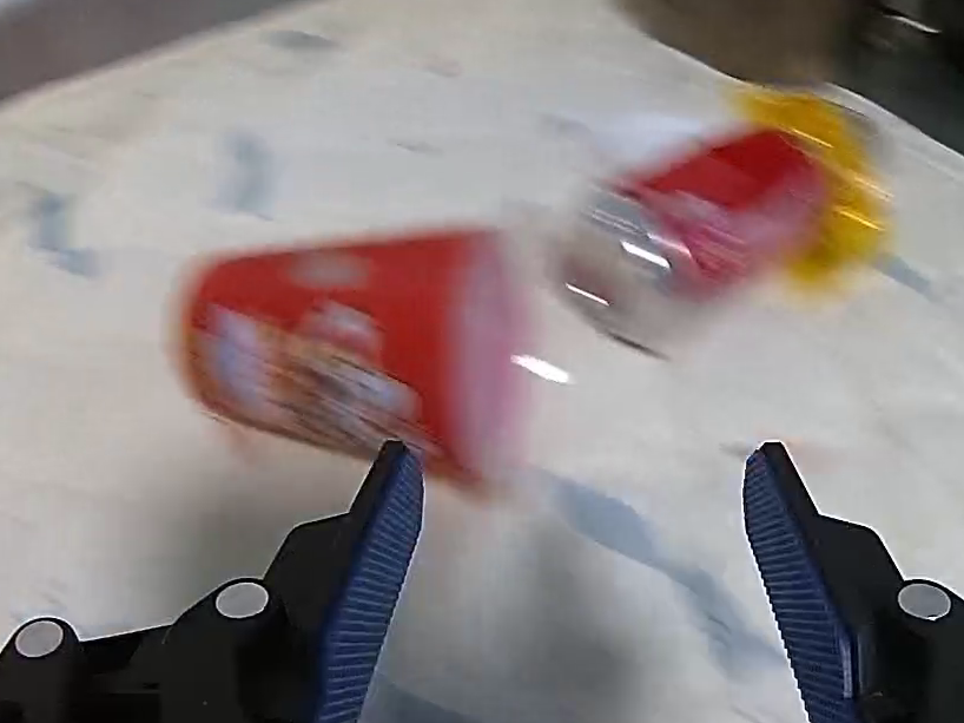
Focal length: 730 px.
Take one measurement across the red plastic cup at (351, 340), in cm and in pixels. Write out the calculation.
Physical size ≈ 6.6 cm
Opposite edges: (347, 455), (356, 238)
Size in the image = √((356 − 347)² + (455 − 238)²) = 217 px
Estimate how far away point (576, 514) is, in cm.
22.8
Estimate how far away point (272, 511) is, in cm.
21.3
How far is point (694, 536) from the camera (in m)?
0.225
